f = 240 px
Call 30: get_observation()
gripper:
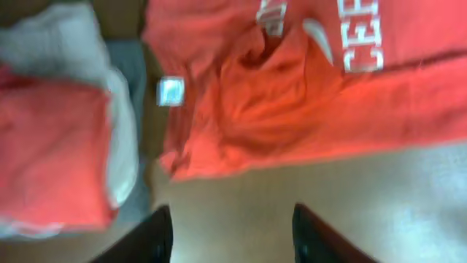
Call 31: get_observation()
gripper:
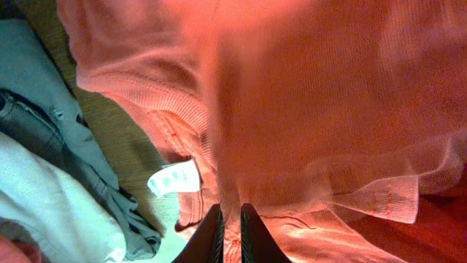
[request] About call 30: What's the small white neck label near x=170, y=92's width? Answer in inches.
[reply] 1.8in or so.
